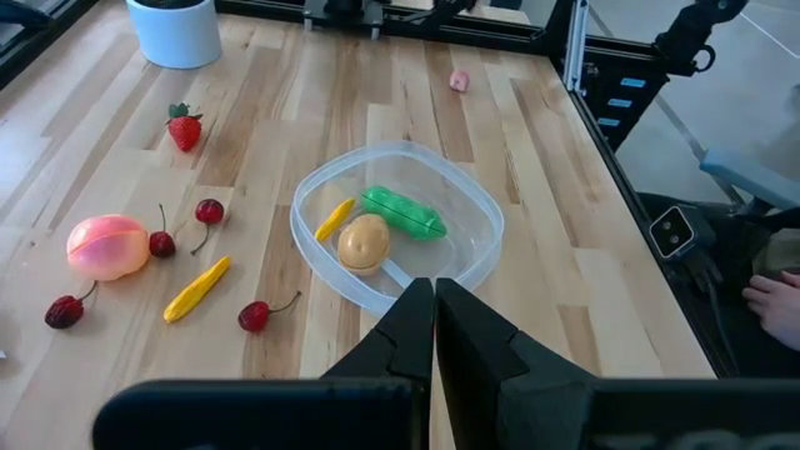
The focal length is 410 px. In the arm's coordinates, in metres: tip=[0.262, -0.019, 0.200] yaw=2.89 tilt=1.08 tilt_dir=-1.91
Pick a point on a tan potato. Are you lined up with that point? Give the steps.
Tan potato: pixel (364, 244)
Going straight down, the gripper lands: below the image
Offset right in the image ≈ -0.017 m
Offset up in the image ≈ 0.164 m
Image right, in the arm's axes = (cos(yaw), sin(yaw)) = (cos(2.89), sin(2.89)) = (-0.969, 0.249)
Image up, in the arm's axes = (-sin(yaw), cos(yaw)) = (-0.249, -0.969)
Move = offset right × image right + offset up × image up = -0.017 × (-0.969, 0.249) + 0.164 × (-0.249, -0.969) = (-0.024, -0.163) m
Target = tip + move = (0.262, -0.019) + (-0.024, -0.163) = (0.238, -0.182) m
Distance to move = √((-0.024)² + (-0.163)²) = 0.165 m
Lined up (within 0.02 m)? 0.165 ≥ 0.02, so no
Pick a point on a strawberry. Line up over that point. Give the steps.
Strawberry: pixel (185, 129)
Going straight down, the gripper lands: below the image
Offset right in the image ≈ -0.214 m
Offset up in the image ≈ 0.301 m
Image right, in the arm's axes = (cos(yaw), sin(yaw)) = (cos(2.89), sin(2.89)) = (-0.969, 0.249)
Image up, in the arm's axes = (-sin(yaw), cos(yaw)) = (-0.249, -0.969)
Move = offset right × image right + offset up × image up = -0.214 × (-0.969, 0.249) + 0.301 × (-0.249, -0.969) = (0.132, -0.345) m
Target = tip + move = (0.262, -0.019) + (0.132, -0.345) = (0.394, -0.364) m
Distance to move = √(0.132² + (-0.345)²) = 0.369 m
Lined up before the move (within 0.02 m)? 0.369 ≥ 0.02, so no
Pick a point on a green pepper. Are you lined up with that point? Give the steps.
Green pepper: pixel (403, 213)
Going straight down, the gripper lands: below the image
Offset right in the image ≈ 0.017 m
Offset up in the image ≈ 0.211 m
Image right, in the arm's axes = (cos(yaw), sin(yaw)) = (cos(2.89), sin(2.89)) = (-0.969, 0.249)
Image up, in the arm's axes = (-sin(yaw), cos(yaw)) = (-0.249, -0.969)
Move = offset right × image right + offset up × image up = 0.017 × (-0.969, 0.249) + 0.211 × (-0.249, -0.969) = (-0.069, -0.200) m
Target = tip + move = (0.262, -0.019) + (-0.069, -0.200) = (0.193, -0.219) m
Distance to move = √((-0.069)² + (-0.200)²) = 0.212 m
Lined up (within 0.02 m)? 0.212 ≥ 0.02, so no
